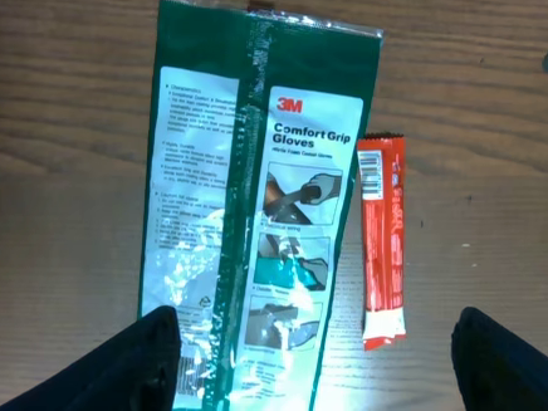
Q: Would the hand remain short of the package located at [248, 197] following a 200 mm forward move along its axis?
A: no
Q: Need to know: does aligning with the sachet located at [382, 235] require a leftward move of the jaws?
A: no
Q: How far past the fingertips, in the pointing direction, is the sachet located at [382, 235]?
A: 16.9 cm
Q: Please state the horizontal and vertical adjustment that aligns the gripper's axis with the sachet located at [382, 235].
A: right by 4.8 cm / down by 8.4 cm
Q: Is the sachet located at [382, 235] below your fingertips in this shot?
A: no
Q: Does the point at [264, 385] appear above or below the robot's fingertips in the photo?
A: below
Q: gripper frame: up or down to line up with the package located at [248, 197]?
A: down
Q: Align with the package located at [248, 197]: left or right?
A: left
